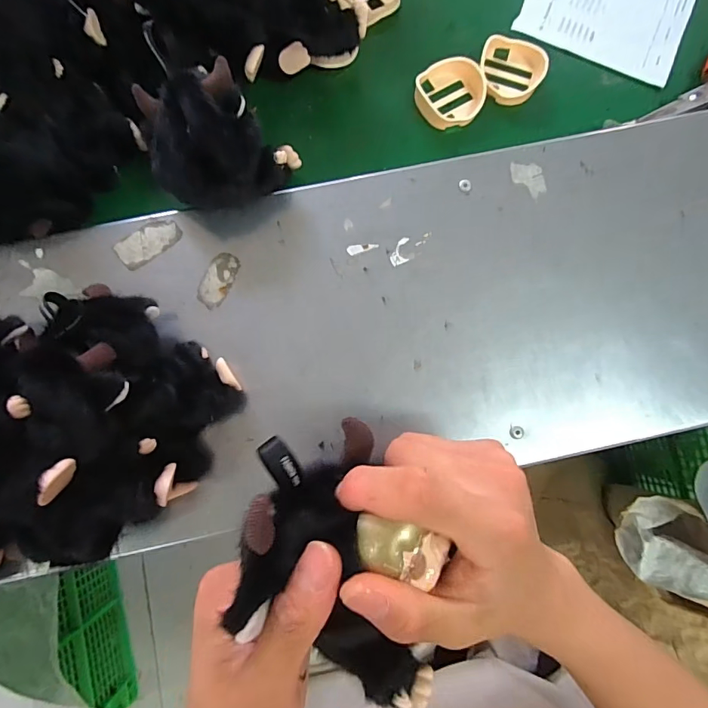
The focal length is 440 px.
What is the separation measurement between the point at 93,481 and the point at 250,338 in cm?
13.2

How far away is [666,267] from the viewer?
0.333 m

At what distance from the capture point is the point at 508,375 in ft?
1.055

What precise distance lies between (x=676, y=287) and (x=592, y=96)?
18.7 cm

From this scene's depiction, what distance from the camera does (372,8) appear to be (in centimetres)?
37.2

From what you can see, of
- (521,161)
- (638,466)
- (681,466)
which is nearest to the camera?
(521,161)

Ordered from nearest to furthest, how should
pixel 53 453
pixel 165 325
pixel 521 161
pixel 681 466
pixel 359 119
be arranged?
pixel 53 453, pixel 165 325, pixel 521 161, pixel 359 119, pixel 681 466

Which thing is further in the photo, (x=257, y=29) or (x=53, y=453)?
(x=257, y=29)

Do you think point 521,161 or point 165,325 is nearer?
point 165,325

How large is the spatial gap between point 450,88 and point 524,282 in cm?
19.0

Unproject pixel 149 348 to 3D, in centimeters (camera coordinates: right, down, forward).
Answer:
(-13.3, -0.4, 28.5)

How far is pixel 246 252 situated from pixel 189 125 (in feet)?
0.294

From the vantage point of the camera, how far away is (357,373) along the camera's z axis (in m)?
0.319

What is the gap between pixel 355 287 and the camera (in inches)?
12.97

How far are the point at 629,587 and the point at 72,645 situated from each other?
2.962ft

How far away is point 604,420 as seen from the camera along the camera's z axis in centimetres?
31.3

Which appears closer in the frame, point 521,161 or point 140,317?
point 140,317

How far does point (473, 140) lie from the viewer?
14.77 inches

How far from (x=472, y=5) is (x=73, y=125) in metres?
0.354

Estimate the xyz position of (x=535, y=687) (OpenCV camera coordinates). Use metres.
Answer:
(0.137, 0.252, 0.331)

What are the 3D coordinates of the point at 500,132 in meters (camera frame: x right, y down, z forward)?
(0.125, -0.190, 0.376)

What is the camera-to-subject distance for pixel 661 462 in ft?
2.499

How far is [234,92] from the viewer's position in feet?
0.968
